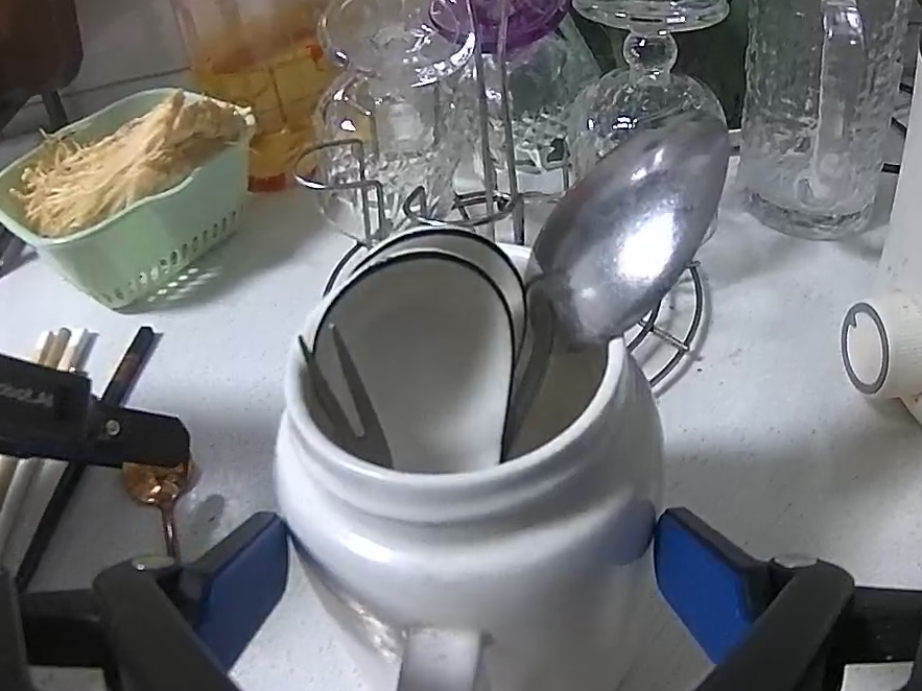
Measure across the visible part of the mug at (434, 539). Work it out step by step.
True span ≈ 6.3 cm
Edges: (294, 541), (650, 537)
Span in the image = √((650 - 294)² + (541 - 537)²) = 356 px
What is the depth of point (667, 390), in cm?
29.9
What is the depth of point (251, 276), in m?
0.38
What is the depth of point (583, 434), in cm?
12.0
